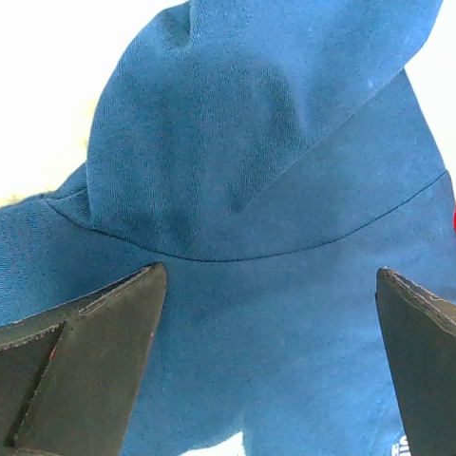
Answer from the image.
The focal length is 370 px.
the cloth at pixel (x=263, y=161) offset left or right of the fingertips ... Left by 0.003 m.
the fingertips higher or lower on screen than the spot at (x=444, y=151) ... Lower.
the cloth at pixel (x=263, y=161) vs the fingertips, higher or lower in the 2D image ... Higher.
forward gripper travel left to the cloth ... 0.044 m.
